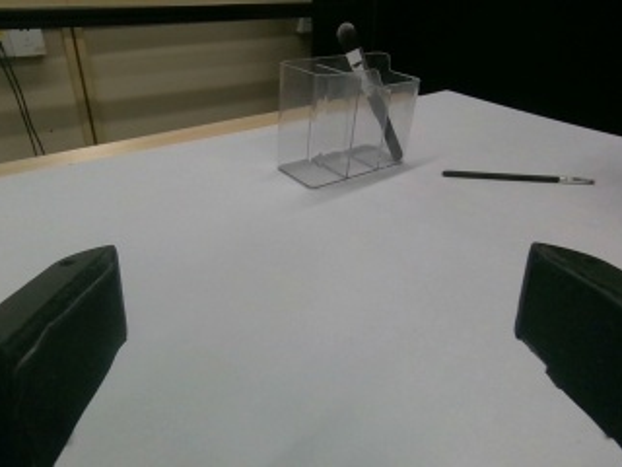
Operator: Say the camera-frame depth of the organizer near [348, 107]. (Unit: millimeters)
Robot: Approximately 356 mm.
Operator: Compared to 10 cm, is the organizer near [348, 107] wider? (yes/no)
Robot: Yes
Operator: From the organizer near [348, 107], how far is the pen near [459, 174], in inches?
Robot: About 6 in apart.
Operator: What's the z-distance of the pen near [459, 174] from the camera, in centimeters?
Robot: About 41 cm from the camera.
